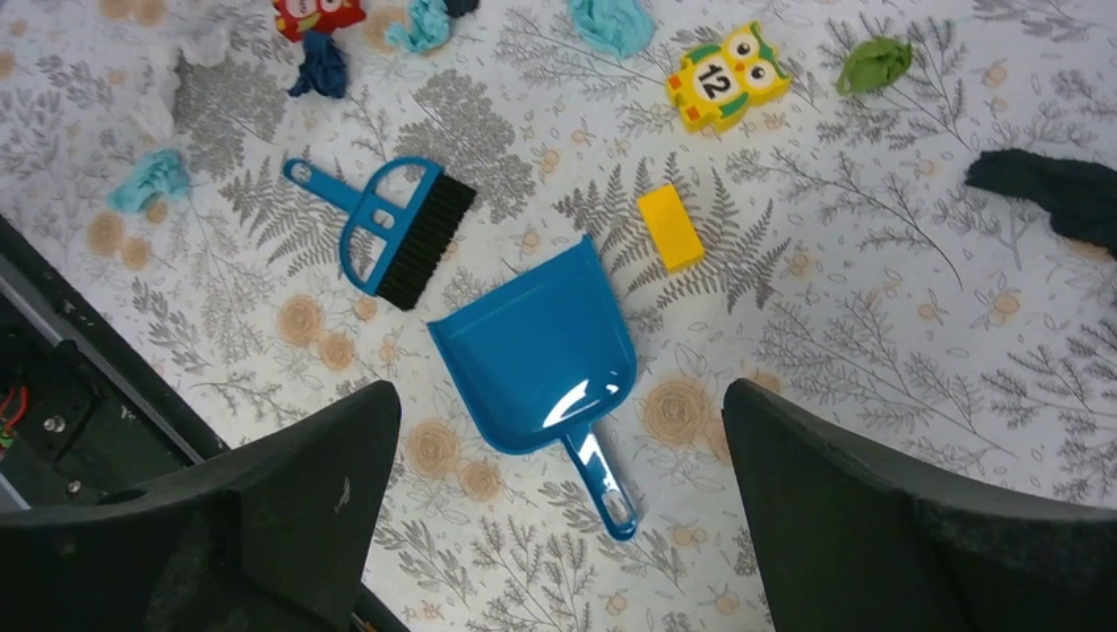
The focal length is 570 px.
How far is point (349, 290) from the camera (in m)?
0.431
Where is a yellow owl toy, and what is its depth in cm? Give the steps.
Position in the image: (731, 78)
Endpoints: (677, 107), (777, 50)
Size in pixels = √((777 - 677)² + (107 - 50)²) = 115 px
Physical size ≈ 7.0 cm
Distance = focal length × physical size / size in pixels = 570 × 7.0 / 115 = 34.7 cm
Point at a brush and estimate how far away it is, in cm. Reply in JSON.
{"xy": [416, 227], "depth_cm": 41.7}
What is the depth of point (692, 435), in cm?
36.6
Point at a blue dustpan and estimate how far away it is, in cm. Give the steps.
Position in the image: (536, 352)
Endpoints: (508, 283), (632, 535)
Size in pixels = √((632 - 508)² + (535 - 283)²) = 281 px
Physical size ≈ 18.5 cm
Distance = focal length × physical size / size in pixels = 570 × 18.5 / 281 = 37.5 cm
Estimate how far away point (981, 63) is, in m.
0.347
